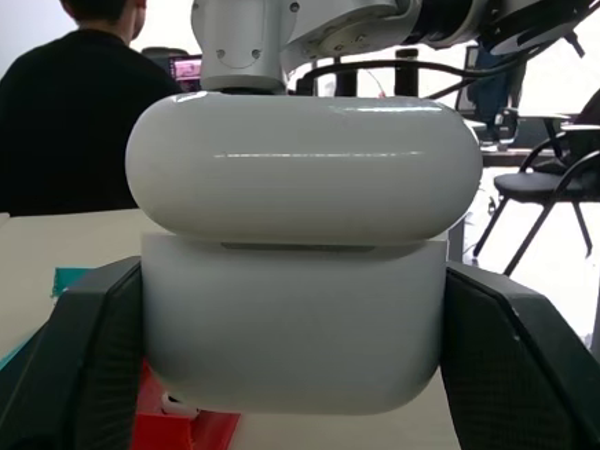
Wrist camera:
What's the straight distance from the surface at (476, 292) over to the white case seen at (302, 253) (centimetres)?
Somewhere around 2.7 cm.
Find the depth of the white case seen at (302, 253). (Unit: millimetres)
The camera is 86 mm from the white case seen at (302, 253).
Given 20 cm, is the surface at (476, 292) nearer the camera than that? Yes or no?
Yes.
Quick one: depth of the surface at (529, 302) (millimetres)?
Maybe 78 mm.
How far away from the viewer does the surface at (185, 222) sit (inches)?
That's 3.2 in.
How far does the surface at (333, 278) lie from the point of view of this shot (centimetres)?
It's 8.5 cm away.
